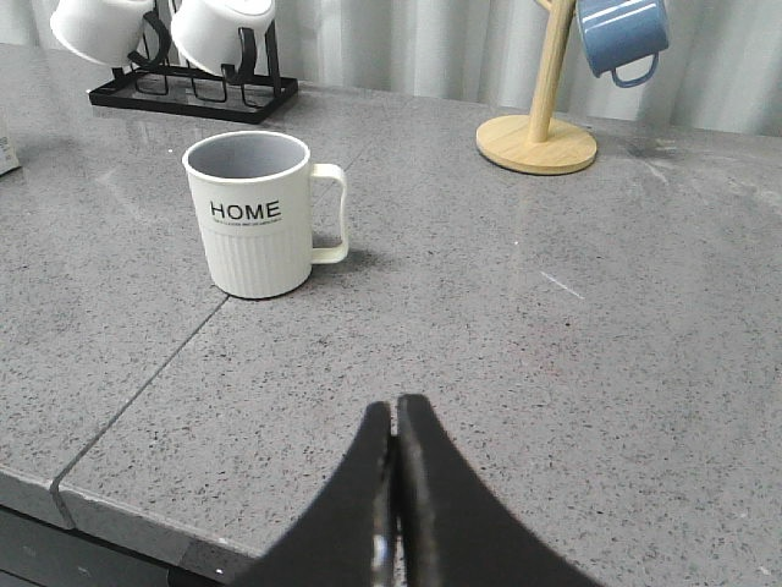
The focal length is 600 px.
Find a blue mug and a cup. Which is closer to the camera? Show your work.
Blue mug: at (623, 31), depth ≈ 53.5 cm
Cup: at (102, 31), depth ≈ 66.0 cm
Depths: 53.5 < 66.0
Answer: blue mug
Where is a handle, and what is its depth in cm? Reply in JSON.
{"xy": [330, 256], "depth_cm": 45.3}
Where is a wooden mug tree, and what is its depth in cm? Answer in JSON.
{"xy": [535, 143], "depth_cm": 63.2}
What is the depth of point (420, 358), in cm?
38.6
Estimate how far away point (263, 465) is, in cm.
31.9
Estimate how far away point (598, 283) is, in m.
0.456
